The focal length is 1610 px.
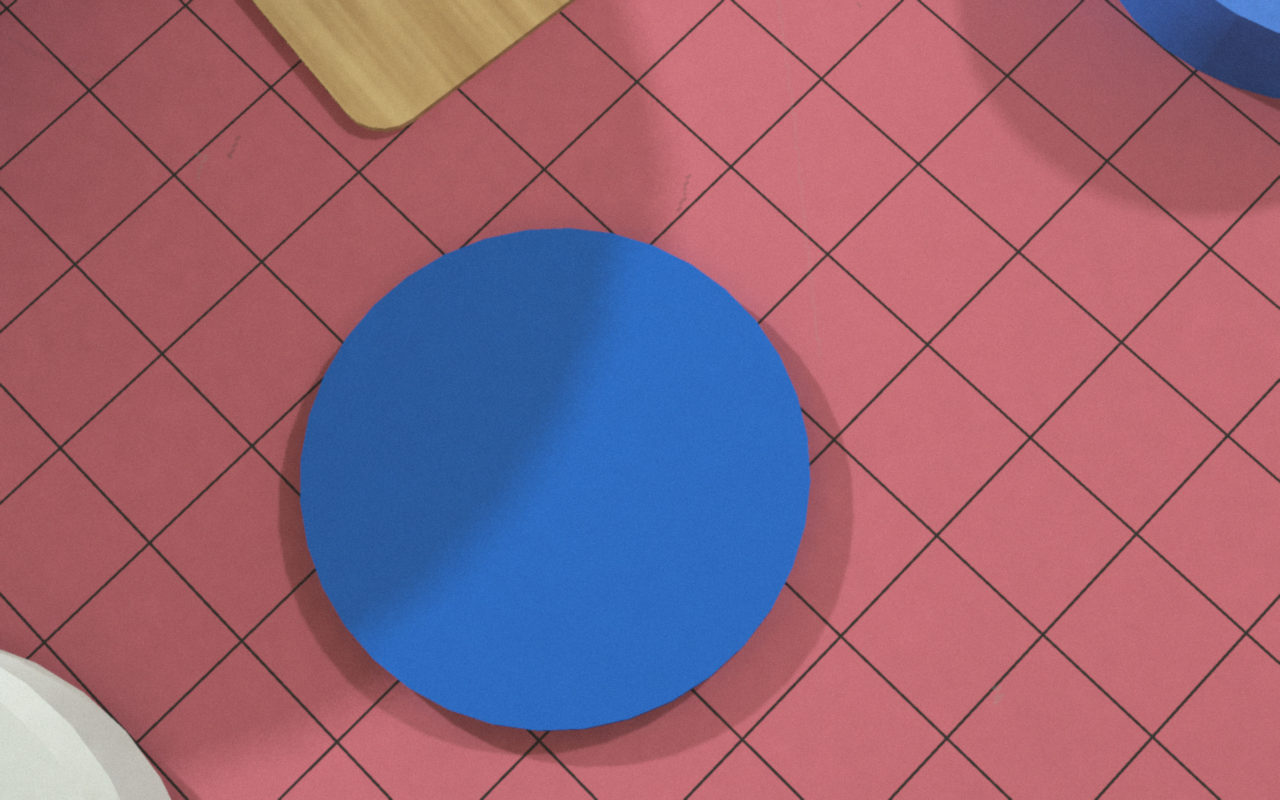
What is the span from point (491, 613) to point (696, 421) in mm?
53

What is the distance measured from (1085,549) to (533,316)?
113mm

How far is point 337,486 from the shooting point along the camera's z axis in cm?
30.4

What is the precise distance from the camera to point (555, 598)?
298 millimetres

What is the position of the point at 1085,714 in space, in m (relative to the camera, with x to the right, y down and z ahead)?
(0.082, 0.058, 0.295)

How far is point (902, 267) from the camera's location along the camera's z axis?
316mm

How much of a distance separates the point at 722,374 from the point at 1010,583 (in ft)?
0.22

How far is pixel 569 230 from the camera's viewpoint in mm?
315

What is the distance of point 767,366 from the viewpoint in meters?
0.31

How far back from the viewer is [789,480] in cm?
30.2

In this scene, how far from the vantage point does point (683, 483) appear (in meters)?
0.30

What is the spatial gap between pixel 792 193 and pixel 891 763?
0.11 metres

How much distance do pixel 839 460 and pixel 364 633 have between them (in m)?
0.10

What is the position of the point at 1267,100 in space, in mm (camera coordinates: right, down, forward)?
(126, -60, 322)

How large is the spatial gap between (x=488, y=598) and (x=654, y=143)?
0.318 ft

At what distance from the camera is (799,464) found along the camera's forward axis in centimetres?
30.3

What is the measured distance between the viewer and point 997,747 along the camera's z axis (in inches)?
11.57

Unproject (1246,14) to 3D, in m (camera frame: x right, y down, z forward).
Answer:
(0.113, -0.072, 0.301)
